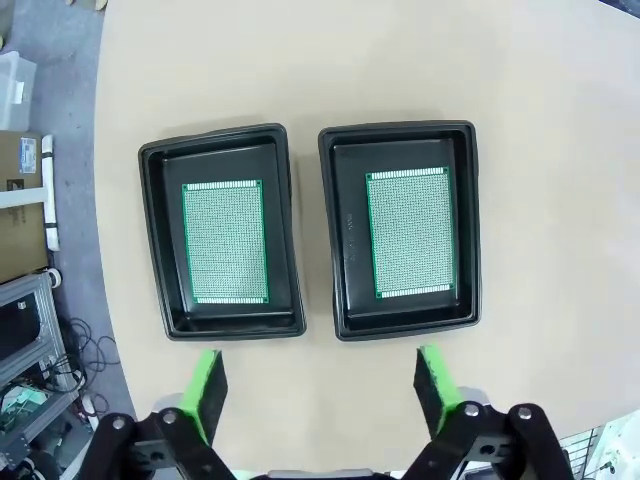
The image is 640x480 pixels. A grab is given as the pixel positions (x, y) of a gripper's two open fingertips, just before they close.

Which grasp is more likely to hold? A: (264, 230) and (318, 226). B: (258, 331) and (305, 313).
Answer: A

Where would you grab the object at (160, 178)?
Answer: [[144, 236], [187, 238]]

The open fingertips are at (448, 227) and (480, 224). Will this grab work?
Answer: Yes

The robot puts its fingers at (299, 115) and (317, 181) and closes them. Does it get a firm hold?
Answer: No

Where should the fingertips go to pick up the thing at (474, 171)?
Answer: [[445, 236], [483, 236]]

